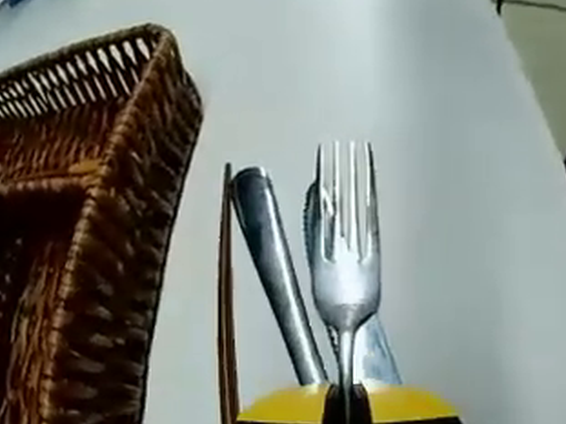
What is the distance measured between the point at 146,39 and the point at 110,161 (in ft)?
0.294

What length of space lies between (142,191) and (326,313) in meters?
0.087

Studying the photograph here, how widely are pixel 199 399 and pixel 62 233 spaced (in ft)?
0.343

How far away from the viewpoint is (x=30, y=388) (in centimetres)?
13.8

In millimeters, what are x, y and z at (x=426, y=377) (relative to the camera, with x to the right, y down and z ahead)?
(50, 59, 120)

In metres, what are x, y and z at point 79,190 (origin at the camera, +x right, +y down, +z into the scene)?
(-0.081, -0.009, 0.136)

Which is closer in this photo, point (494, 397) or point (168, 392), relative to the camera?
point (494, 397)

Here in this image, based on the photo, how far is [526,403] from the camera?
0.105 m

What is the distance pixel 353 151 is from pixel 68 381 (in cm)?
14.8

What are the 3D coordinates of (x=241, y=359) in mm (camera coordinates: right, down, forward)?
(-17, 55, 136)

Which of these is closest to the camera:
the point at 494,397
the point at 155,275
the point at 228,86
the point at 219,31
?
the point at 494,397

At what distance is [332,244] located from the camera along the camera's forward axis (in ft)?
0.457

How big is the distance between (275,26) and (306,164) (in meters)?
0.127

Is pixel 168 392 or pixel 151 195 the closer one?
pixel 168 392

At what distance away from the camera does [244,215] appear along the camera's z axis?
16.7 cm

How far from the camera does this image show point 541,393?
10.5 cm

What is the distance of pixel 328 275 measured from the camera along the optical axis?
133 millimetres

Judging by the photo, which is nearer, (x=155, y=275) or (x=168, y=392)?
(x=168, y=392)

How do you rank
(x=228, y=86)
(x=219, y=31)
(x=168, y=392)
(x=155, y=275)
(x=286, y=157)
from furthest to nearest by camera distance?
1. (x=219, y=31)
2. (x=228, y=86)
3. (x=286, y=157)
4. (x=155, y=275)
5. (x=168, y=392)

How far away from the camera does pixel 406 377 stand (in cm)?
12.1

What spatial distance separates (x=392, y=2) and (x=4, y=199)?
27.0 cm

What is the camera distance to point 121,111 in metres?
0.217

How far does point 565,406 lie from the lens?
0.100 meters
